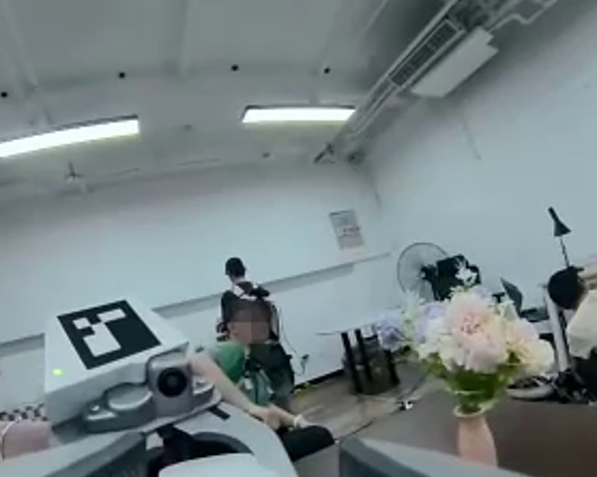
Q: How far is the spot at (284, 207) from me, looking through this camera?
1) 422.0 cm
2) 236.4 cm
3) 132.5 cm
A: 1) 422.0 cm
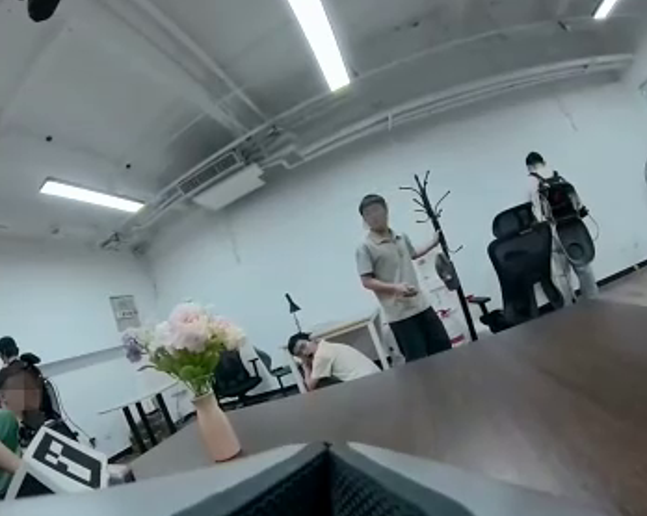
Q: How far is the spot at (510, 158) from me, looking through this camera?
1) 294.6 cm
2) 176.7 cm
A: 1) 294.6 cm
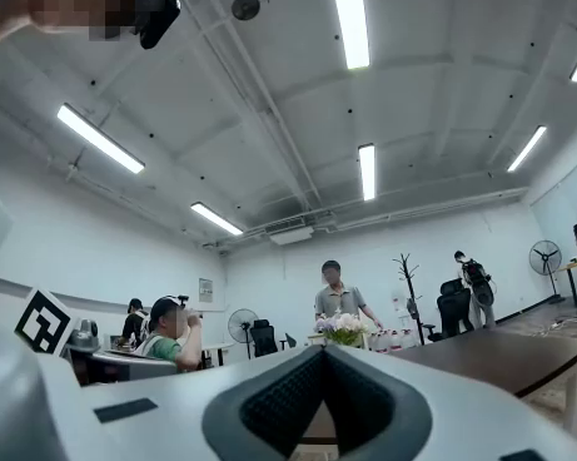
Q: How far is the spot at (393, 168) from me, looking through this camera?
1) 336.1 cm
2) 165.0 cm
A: 1) 336.1 cm
